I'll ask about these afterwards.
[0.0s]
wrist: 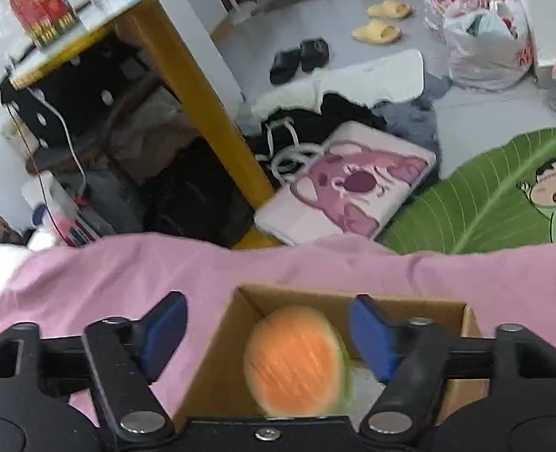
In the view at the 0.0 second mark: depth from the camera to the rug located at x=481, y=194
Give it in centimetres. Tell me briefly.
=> Its depth is about 87.6 centimetres.
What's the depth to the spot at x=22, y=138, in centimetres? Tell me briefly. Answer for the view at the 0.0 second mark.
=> 117.4 centimetres or so.
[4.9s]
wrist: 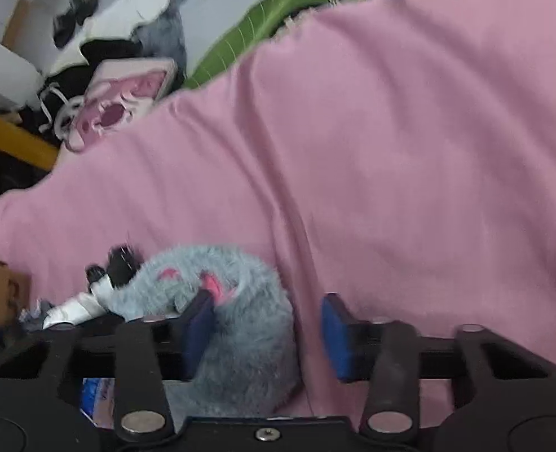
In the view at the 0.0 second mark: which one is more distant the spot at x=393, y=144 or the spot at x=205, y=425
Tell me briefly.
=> I think the spot at x=393, y=144.
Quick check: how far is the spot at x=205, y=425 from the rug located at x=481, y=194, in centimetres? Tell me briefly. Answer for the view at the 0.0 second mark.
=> Estimated: 95.0 centimetres.
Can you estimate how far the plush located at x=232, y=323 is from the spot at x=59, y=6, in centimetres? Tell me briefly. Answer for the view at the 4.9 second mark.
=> About 228.1 centimetres apart.
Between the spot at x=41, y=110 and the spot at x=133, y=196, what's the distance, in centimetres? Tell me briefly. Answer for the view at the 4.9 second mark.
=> Roughly 105.7 centimetres.
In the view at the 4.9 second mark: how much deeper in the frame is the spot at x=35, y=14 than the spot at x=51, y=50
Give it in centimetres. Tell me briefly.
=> Roughly 38.7 centimetres farther from the camera.
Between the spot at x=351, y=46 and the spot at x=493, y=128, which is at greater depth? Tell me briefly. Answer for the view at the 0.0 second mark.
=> The spot at x=351, y=46.
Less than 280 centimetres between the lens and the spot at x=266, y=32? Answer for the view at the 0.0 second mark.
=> yes
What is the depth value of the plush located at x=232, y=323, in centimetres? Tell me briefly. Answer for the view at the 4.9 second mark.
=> Its depth is about 13.9 centimetres.
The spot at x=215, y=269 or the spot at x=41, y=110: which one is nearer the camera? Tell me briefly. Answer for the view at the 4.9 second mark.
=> That would be the spot at x=215, y=269.
